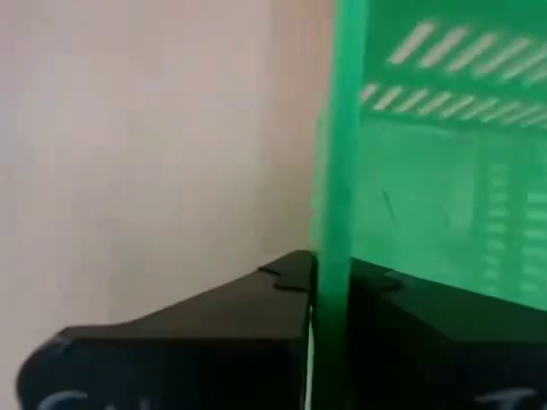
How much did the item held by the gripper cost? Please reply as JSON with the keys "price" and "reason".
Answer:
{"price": null, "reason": "The photo shows no price, so I can't tell what it cost."}
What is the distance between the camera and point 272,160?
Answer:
15.4 cm
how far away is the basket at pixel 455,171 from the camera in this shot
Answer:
16.1 cm
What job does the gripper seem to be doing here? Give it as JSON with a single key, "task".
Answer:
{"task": "gripping a green plastic basket by its edge, perhaps to move it"}
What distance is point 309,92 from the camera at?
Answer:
15.8 cm
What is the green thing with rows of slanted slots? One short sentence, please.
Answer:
It looks like a plastic basket.
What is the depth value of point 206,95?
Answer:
15.1 cm
